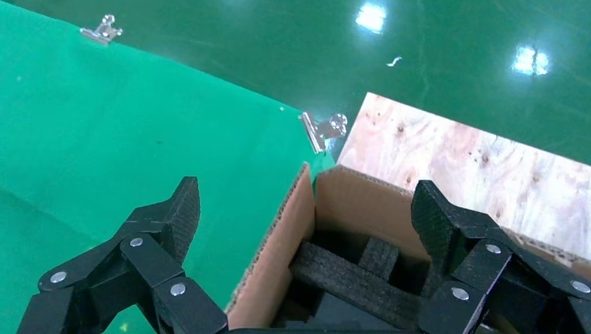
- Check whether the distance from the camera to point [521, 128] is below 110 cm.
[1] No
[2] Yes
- [2]
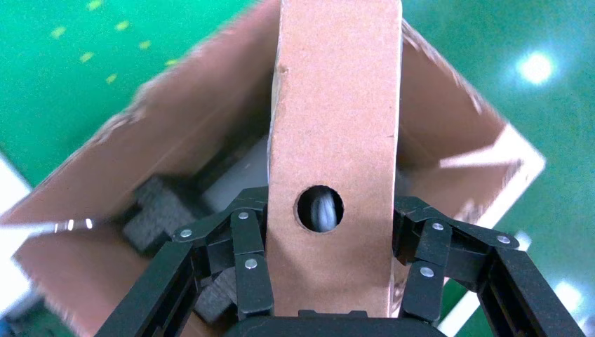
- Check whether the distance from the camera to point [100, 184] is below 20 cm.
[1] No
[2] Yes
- [1]
